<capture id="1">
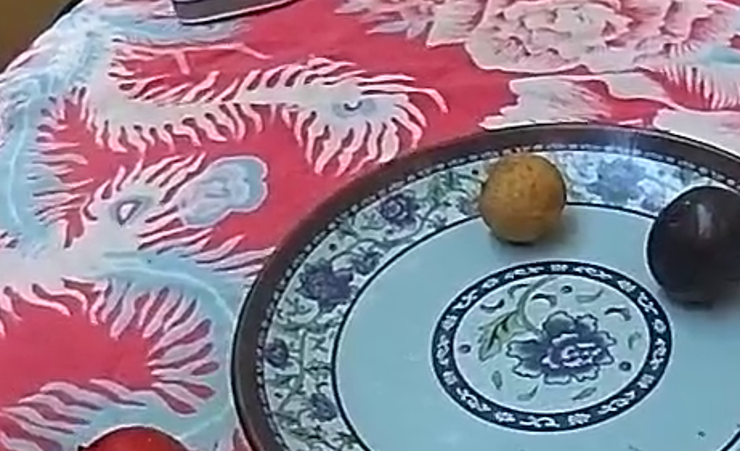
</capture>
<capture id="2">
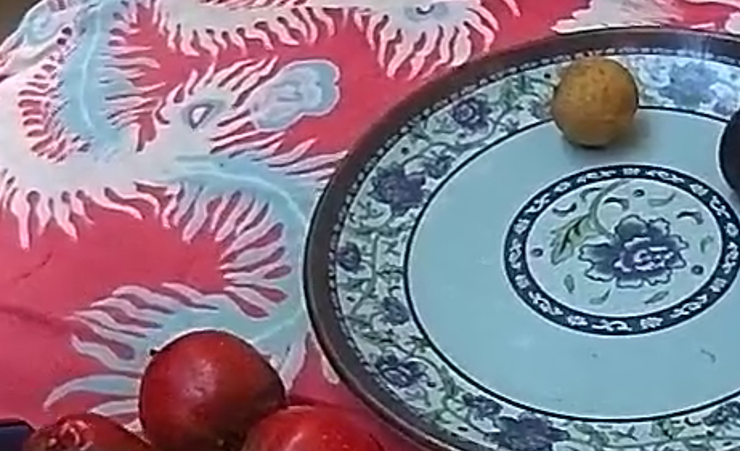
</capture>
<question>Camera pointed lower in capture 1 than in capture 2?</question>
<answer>no</answer>
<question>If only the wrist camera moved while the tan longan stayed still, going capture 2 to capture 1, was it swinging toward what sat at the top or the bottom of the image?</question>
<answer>the top</answer>
